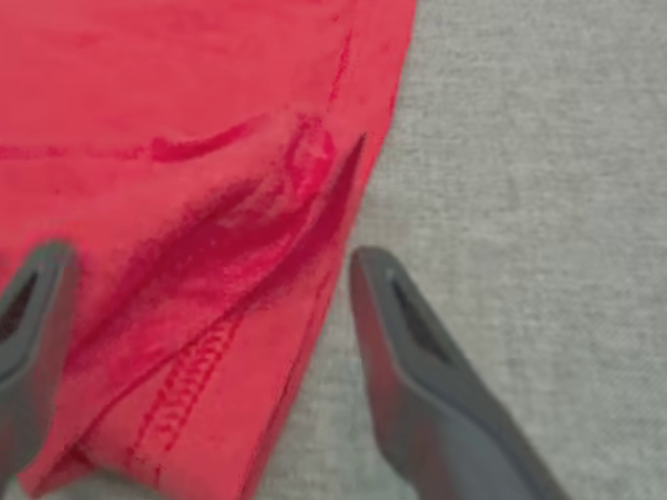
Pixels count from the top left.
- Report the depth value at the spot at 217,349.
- ~5.1 inches.
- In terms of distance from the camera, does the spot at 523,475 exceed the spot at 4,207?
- No.
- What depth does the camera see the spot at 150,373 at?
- ~4.8 inches.
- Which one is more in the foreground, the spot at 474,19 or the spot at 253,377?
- The spot at 253,377.
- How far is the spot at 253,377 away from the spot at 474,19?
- ~5.0 inches.
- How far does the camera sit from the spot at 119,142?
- ~6.4 inches.
